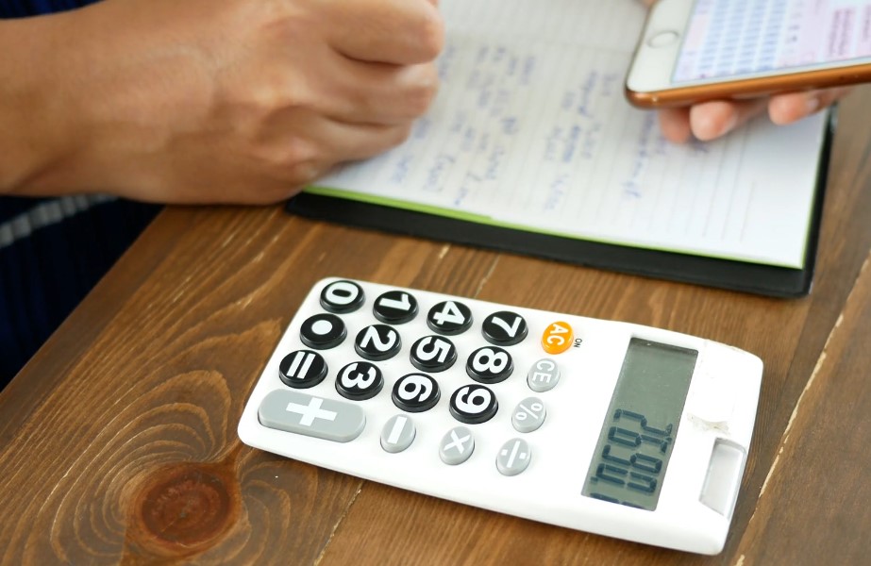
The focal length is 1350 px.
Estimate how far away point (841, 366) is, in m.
0.33
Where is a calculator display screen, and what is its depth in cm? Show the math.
Pixel: (641, 424)
Endpoints: (616, 502), (665, 345)
Apparent span = sqrt((665 - 616)^2 + (502 - 345)^2) = 164 px
True span ≈ 3.8 cm
Depth = focal length * true span / apparent span = 1350 * 3.8 / 164 = 31.3 cm
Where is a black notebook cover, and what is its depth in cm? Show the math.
Pixel: (585, 250)
Endpoints: (287, 208), (815, 261)
Apparent span = sqrt((815 - 287)^2 + (261 - 208)^2) = 531 px
True span ≈ 14.5 cm
Depth = focal length * true span / apparent span = 1350 * 14.5 / 531 = 36.9 cm
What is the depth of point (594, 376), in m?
0.32
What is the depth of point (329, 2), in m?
0.38
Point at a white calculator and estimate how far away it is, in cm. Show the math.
Pixel: (514, 410)
Endpoints: (265, 369), (745, 452)
Apparent span = sqrt((745 - 265)^2 + (452 - 369)^2) = 487 px
True span ≈ 11.6 cm
Depth = focal length * true span / apparent span = 1350 * 11.6 / 487 = 32.2 cm
